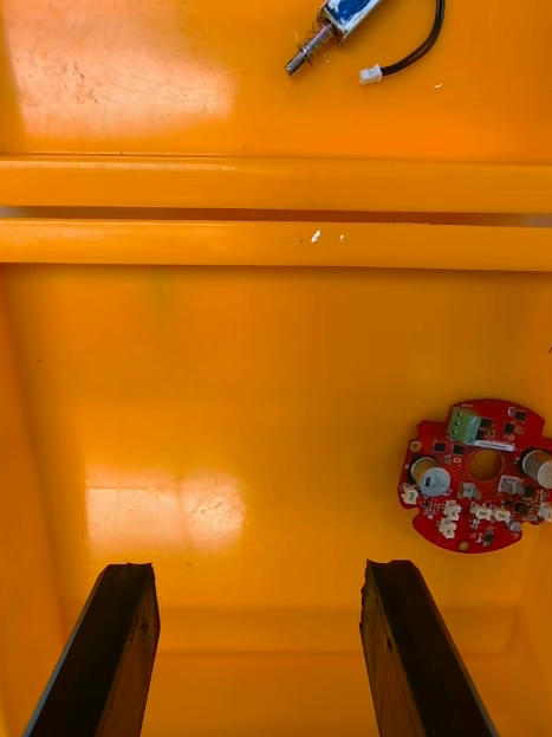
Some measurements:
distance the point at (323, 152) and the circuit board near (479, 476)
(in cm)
19.0 cm
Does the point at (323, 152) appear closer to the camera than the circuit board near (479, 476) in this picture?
Yes
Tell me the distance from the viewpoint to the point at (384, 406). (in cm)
25.2 cm
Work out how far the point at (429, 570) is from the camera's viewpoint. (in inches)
11.6 in
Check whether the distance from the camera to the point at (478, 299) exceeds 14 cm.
Yes
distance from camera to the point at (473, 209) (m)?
0.155 m
